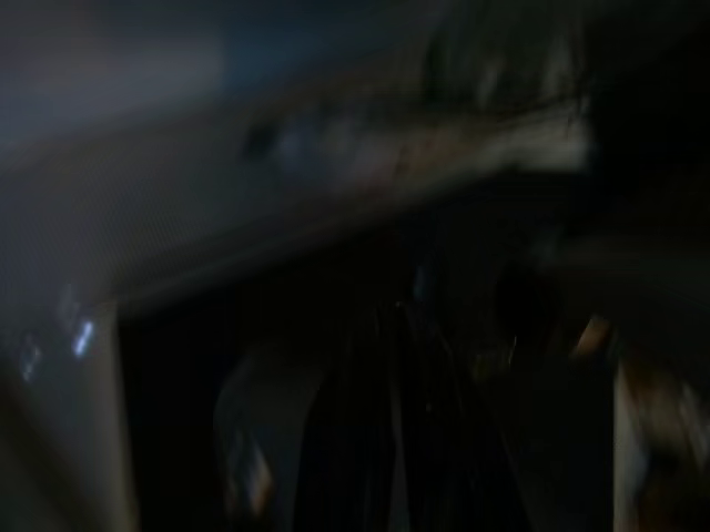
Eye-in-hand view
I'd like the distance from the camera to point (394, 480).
74 millimetres.

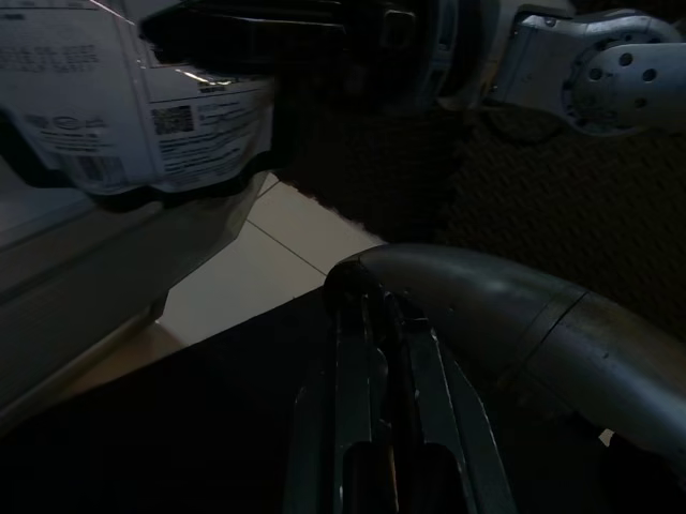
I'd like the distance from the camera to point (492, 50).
212 millimetres.

